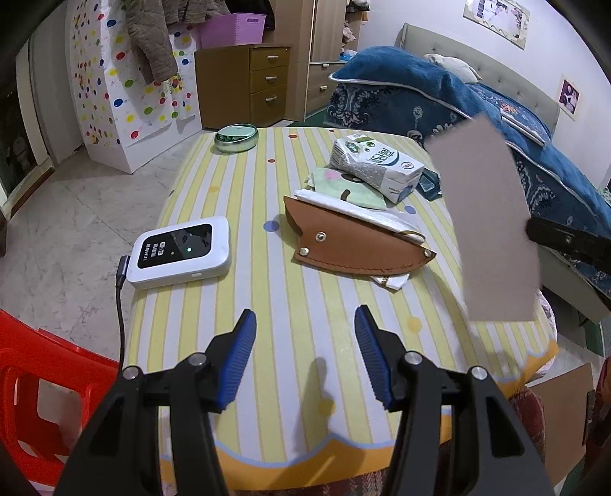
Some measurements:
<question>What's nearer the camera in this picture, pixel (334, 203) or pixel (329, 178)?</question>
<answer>Pixel (334, 203).</answer>
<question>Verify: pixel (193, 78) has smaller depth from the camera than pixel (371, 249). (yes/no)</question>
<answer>No.</answer>
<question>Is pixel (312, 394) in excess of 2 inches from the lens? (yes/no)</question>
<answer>Yes.</answer>
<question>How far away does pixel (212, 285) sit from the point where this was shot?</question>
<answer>6.8 inches.</answer>
